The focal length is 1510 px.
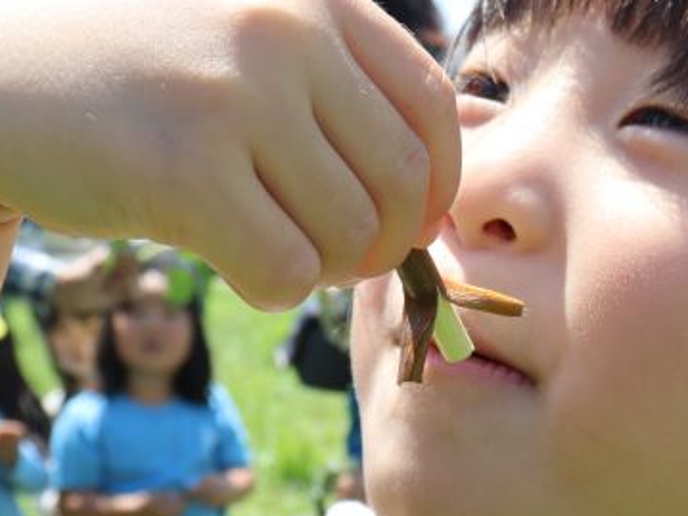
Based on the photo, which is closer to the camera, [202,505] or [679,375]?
[679,375]

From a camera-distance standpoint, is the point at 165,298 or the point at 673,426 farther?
the point at 165,298

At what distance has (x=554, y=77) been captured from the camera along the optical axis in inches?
48.9

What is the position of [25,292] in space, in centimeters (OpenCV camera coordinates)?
(-77, 8, 377)

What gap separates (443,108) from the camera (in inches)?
39.4

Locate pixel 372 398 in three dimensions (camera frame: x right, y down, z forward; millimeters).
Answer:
(24, 114, 1241)

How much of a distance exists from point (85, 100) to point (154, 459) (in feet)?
11.8

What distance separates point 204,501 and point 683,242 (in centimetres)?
350

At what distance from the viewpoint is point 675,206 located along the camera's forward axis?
112 cm

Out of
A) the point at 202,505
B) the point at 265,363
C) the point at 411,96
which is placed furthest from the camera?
the point at 265,363

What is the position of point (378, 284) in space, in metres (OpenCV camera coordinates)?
(0.03, 0.02, 1.29)

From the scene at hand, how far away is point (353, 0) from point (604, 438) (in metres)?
0.38

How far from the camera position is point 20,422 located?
4.89 metres

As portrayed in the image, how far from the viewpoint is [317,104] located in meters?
0.96

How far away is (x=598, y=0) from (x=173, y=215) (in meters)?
0.50

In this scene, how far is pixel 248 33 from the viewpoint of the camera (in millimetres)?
951

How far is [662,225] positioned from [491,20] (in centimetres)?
37

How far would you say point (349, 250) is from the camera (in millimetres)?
962

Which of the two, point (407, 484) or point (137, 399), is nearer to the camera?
point (407, 484)

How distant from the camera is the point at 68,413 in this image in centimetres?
462

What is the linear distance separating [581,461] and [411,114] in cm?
31

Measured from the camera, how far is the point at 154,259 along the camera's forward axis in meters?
4.32

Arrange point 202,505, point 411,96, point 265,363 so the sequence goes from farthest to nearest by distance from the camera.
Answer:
1. point 265,363
2. point 202,505
3. point 411,96
